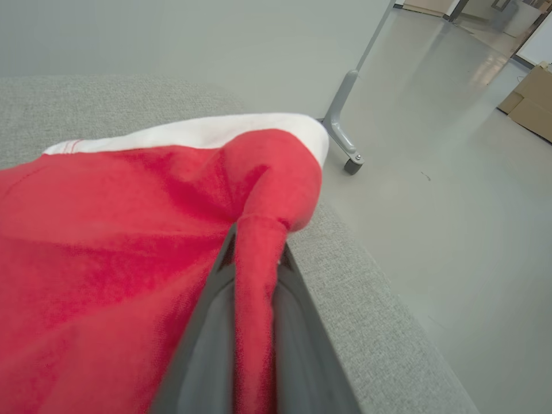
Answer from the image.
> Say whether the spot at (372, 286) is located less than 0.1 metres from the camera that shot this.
no
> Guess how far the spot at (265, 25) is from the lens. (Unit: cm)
61.5 centimetres
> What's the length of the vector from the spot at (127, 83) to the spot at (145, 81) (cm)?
2.0 centimetres
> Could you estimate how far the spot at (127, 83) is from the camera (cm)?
27.1 centimetres
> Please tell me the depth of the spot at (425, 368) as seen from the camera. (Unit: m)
0.180 metres
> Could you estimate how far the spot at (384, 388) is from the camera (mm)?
162 millimetres
